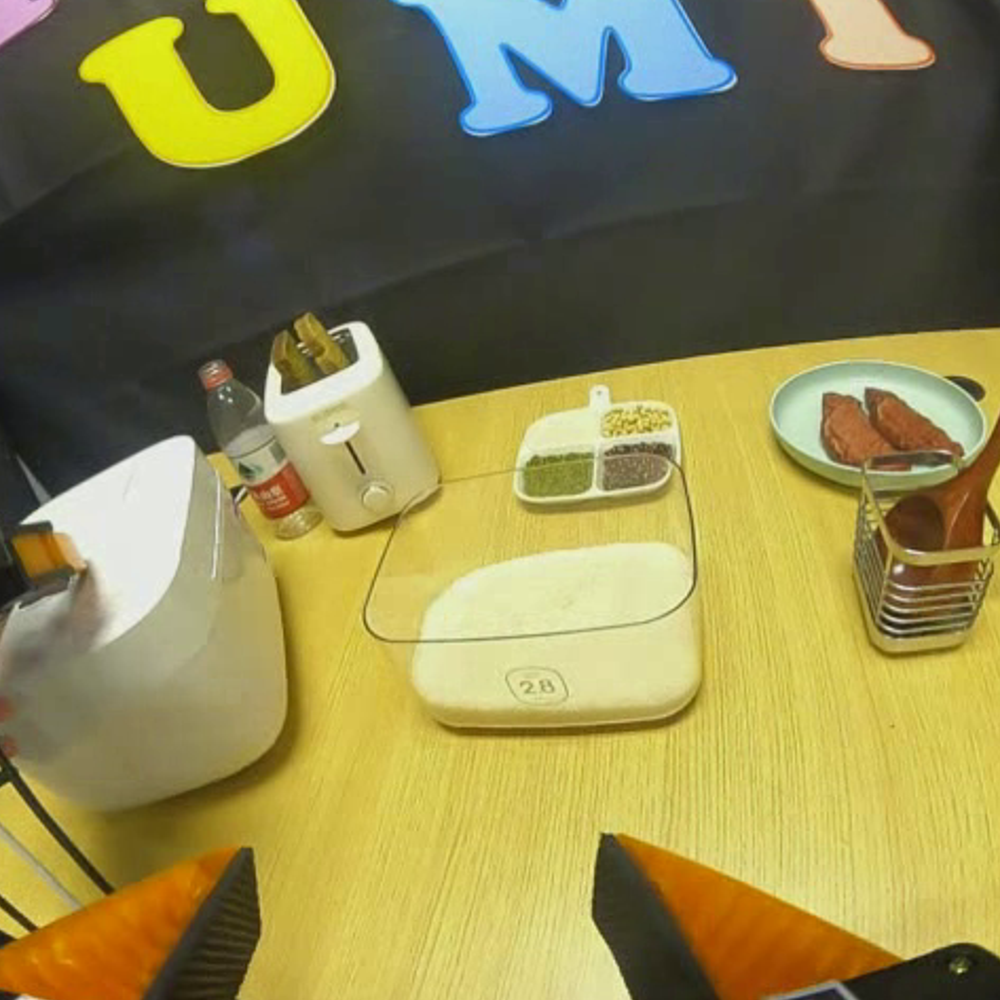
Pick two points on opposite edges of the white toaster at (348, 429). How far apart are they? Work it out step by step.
Real size: about 11.4 cm
Opposite edges: (291, 458), (404, 401)
Size in the image = sqrt((404 - 291)^2 + (458 - 401)^2) = 127 px
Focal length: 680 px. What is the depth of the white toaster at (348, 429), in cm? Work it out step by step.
Depth = focal length * real size / size in the image = 680 * 11.4 / 127 = 61.0 cm
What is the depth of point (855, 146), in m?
0.51
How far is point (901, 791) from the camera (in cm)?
27.0
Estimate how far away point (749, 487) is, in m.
0.50
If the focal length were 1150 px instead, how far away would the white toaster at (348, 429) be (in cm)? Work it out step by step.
Depth = focal length * real size / size in the image = 1150 * 11.4 / 127 = 103.2 cm
